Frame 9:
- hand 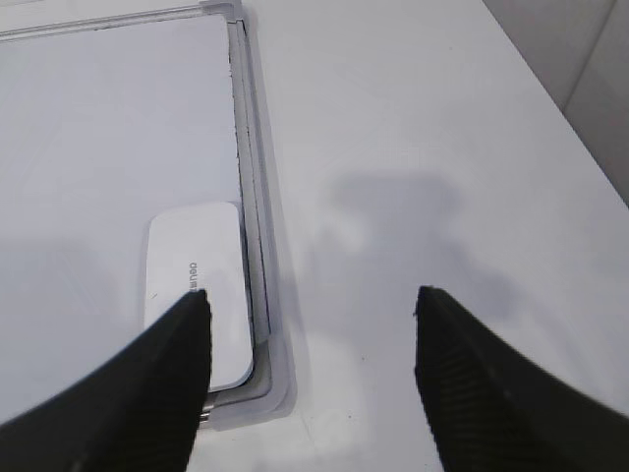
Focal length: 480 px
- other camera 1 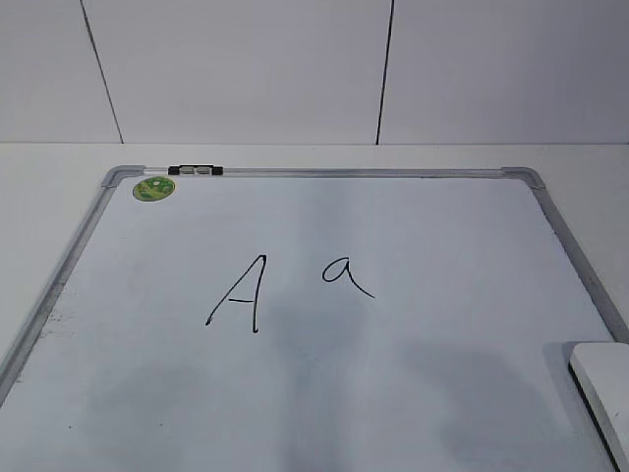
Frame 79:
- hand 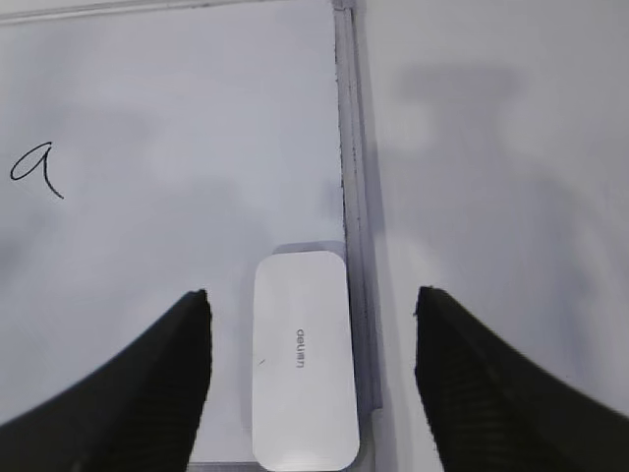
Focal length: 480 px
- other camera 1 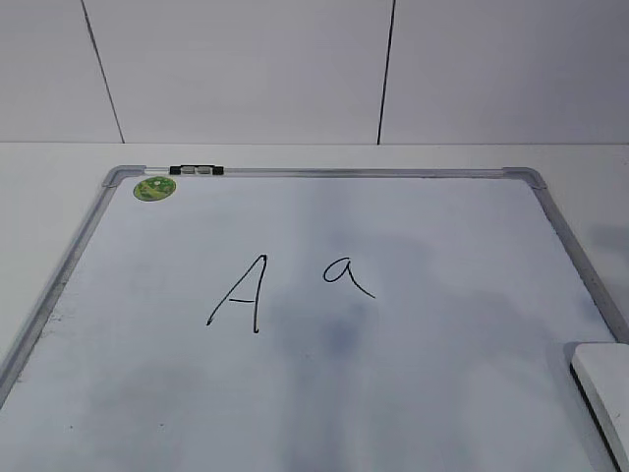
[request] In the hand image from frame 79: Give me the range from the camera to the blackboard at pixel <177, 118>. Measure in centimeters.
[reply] 43.0 cm.
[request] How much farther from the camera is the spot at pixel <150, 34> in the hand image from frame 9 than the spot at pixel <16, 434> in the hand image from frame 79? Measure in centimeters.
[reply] 46.0 cm.
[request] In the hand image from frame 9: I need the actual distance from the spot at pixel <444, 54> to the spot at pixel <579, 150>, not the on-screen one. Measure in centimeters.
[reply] 16.6 cm.
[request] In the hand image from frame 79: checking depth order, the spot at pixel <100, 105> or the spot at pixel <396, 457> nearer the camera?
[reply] The spot at pixel <396, 457>.
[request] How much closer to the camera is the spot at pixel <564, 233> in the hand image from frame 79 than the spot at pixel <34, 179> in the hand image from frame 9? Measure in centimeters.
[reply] 5.4 cm.
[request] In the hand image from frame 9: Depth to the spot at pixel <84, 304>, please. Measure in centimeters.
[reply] 33.3 cm.
